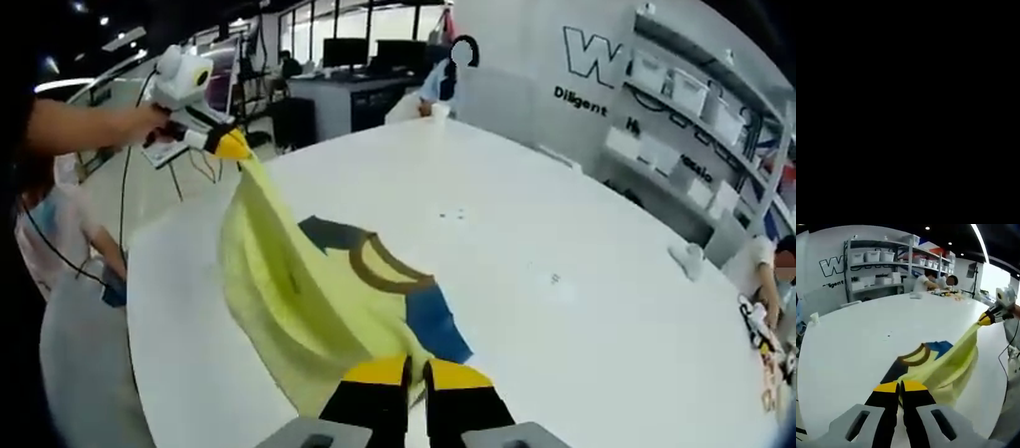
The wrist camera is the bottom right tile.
What is the distance between the camera and the surface at (820, 357) in metres? Number only.
0.29

Of the two, the round white table near (852, 340) and the surface at (928, 268), which one is farther back?
surface at (928, 268)

Please tell me whether the folded blue-and-grey garment near (913, 361) or the surface at (878, 389) is farther from the camera.
folded blue-and-grey garment near (913, 361)

Distance, the round white table near (852, 340) to the folded blue-and-grey garment near (913, 361) in metres? Number only.
0.28

